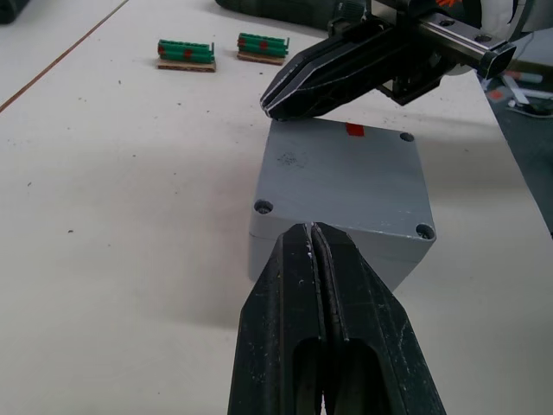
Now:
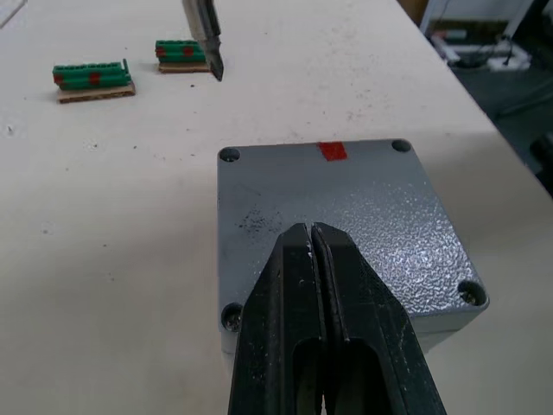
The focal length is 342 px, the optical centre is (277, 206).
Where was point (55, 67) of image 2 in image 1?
[160, 41]
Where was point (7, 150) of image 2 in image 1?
[115, 95]
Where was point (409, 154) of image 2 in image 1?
[411, 143]
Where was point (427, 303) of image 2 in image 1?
[393, 230]
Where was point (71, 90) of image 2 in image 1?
[168, 60]
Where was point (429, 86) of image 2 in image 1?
[464, 109]
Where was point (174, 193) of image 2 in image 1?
[232, 149]
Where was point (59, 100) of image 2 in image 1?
[157, 66]
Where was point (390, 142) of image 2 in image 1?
[400, 133]
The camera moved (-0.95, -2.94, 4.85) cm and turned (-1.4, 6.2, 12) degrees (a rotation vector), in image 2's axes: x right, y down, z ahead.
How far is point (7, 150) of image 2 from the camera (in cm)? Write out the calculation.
In image 1: (115, 95)
Lens distortion: too large to triangulate
Depth by eye ≈ 20.7 cm
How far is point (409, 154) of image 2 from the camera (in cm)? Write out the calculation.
In image 1: (411, 143)
Lens distortion: small
Corrected for the turn = (411, 143) rotated by (1.4, -6.2, -12) degrees = (355, 115)
Disparity in x = 355 - 409 = -54 px
Pixels from centre = 355 - 277 = 78 px
Depth = (focal length × move right - pixels from centre × move ahead) / disparity = (342 × (-0.95) - 78 × 4.85) / (-54) = (-324.9 - 378.3) / (-54) = -703.2 / (-54) = 13.0 cm
